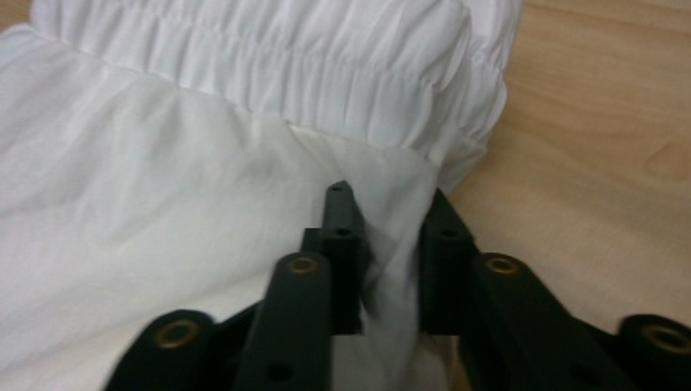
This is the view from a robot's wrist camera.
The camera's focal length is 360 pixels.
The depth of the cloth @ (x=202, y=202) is 105 millimeters.
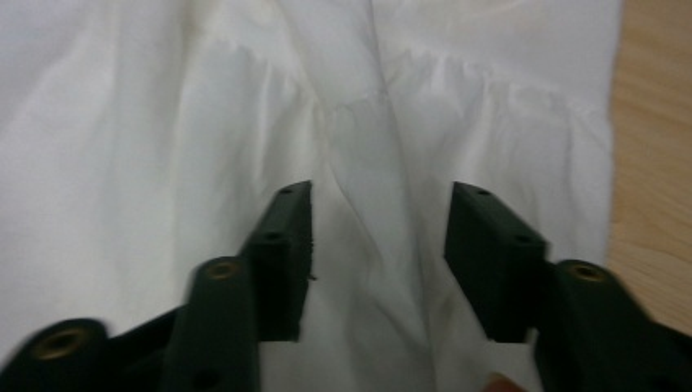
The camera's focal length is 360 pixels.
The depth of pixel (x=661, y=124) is 155 millimeters.
